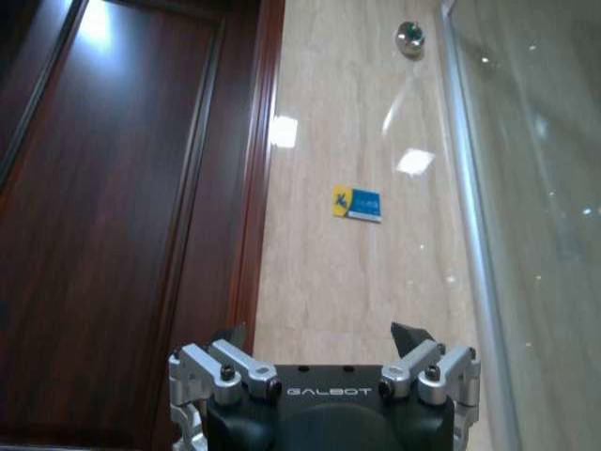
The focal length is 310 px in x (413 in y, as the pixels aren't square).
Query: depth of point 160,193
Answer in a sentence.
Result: Along the camera's viewing axis, point 160,193 is 75.4 cm out.
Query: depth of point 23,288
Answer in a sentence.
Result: Along the camera's viewing axis, point 23,288 is 63.7 cm out.
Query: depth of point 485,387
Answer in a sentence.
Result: Along the camera's viewing axis, point 485,387 is 64.6 cm out.
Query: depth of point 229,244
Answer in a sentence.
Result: Along the camera's viewing axis, point 229,244 is 73.4 cm out.
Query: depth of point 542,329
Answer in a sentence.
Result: Along the camera's viewing axis, point 542,329 is 59.6 cm out.
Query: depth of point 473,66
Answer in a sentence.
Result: Along the camera's viewing axis, point 473,66 is 91.2 cm out.
